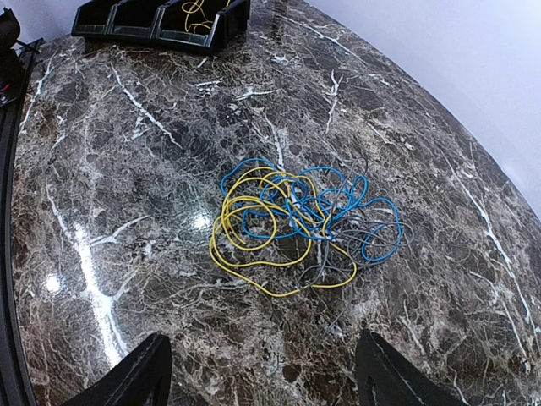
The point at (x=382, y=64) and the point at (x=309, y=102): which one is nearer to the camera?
The point at (x=309, y=102).
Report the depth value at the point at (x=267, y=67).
446 mm.
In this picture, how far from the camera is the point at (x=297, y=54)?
479 mm.
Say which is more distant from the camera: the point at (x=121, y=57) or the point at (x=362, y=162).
The point at (x=121, y=57).
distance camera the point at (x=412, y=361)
224 mm.
